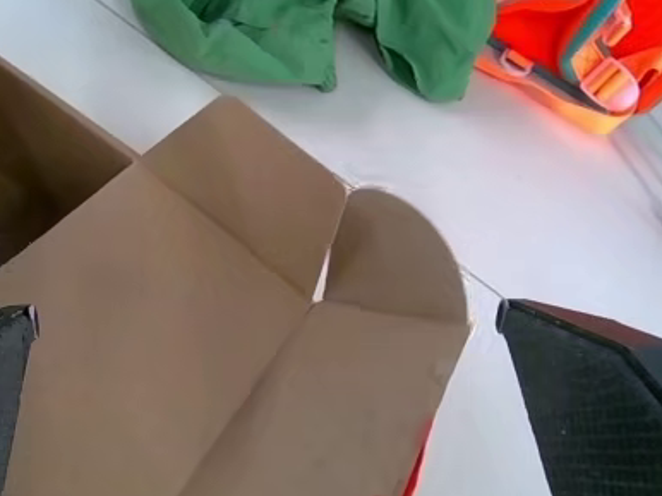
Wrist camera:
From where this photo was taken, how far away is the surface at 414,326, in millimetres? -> Depth: 262mm.
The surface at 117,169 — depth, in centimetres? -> The camera is 27cm from the surface at 117,169.
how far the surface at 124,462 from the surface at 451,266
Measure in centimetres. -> ~14cm
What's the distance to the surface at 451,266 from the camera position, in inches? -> About 10in.
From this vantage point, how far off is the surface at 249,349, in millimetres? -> It's 243mm away.
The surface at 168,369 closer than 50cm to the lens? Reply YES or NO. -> YES
